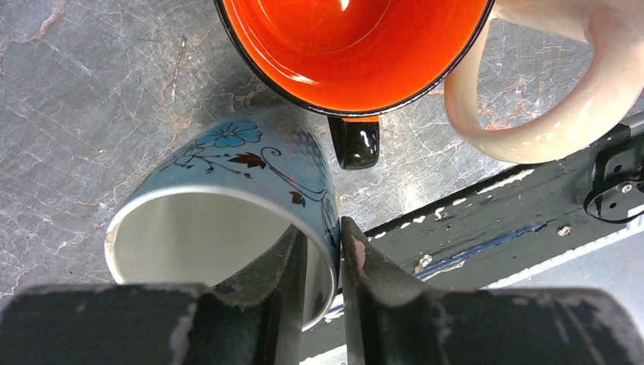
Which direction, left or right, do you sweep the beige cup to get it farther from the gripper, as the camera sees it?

right

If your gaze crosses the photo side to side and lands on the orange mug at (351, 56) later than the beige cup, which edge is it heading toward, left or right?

left

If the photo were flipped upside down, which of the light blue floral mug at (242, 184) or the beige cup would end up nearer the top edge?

the light blue floral mug

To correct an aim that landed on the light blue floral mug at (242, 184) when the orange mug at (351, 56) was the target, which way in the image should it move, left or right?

right

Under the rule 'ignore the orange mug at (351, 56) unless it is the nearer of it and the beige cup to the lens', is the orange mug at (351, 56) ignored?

yes

